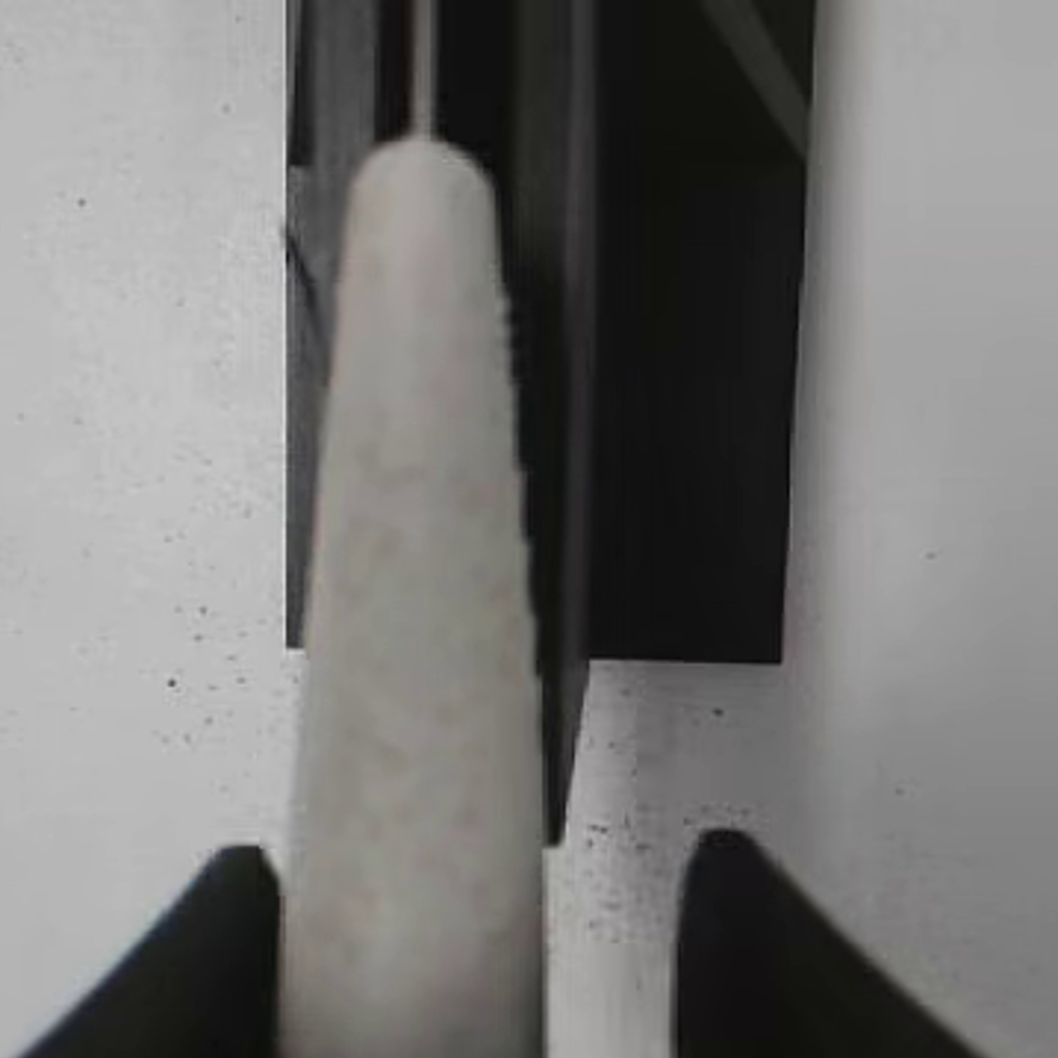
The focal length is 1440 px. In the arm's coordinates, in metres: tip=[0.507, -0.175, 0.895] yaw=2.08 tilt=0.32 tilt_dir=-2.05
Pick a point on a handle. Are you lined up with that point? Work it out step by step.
Handle: at (414, 741)
Where the gripper would land: (487, 955)
Error right in the image ≈ 0.002 m
Error up in the image ≈ 0.025 m
Image right, in the arm's axes = (cos(yaw), sin(yaw)) = (cos(2.08), sin(2.08)) = (-0.487, 0.873)
Image up, in the arm's axes = (-sin(yaw), cos(yaw)) = (-0.873, -0.487)
Move = error right × image right + error up × image up = 0.002 × (-0.487, 0.873) + 0.025 × (-0.873, -0.487) = (-0.023, -0.010) m
New position = tip + move = (0.507, -0.175) + (-0.023, -0.010) = (0.484, -0.185) m
Length of the move = √((-0.023)² + (-0.010)²) = 0.025 m
Lined up (within 0.02 m)? 0.025 ≥ 0.02, so no
